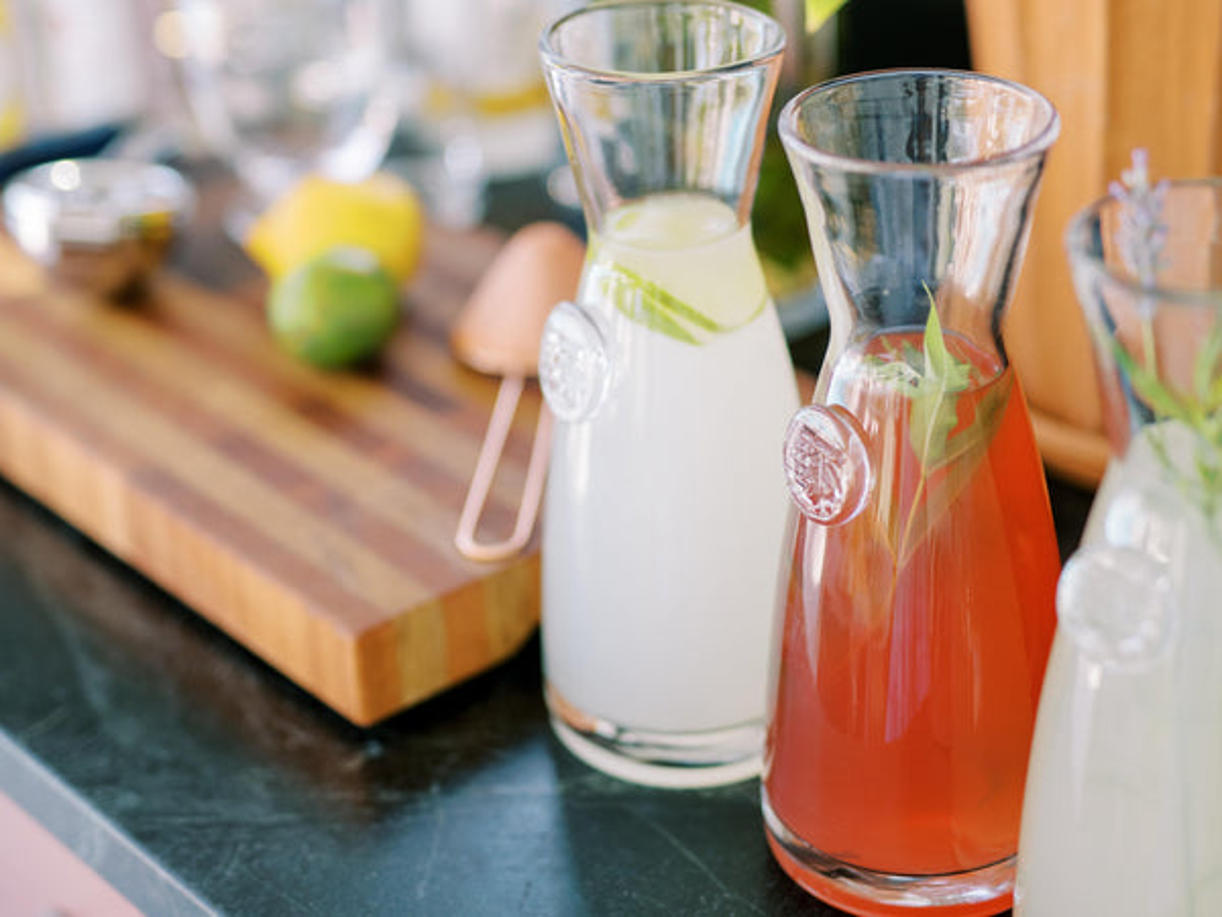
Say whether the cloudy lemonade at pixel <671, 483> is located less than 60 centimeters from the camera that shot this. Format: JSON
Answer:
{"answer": false}
